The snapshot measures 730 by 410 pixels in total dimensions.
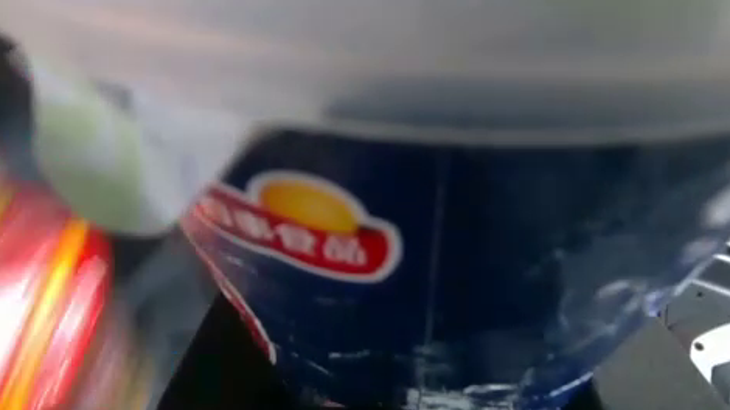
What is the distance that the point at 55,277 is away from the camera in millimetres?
164

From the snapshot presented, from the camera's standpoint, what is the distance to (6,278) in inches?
6.38

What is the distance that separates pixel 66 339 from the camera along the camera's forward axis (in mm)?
153

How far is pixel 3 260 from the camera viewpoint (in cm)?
16.5

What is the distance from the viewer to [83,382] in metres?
0.167

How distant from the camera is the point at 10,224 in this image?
17.4cm

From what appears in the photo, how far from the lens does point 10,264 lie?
0.165m

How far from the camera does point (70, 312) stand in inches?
6.22
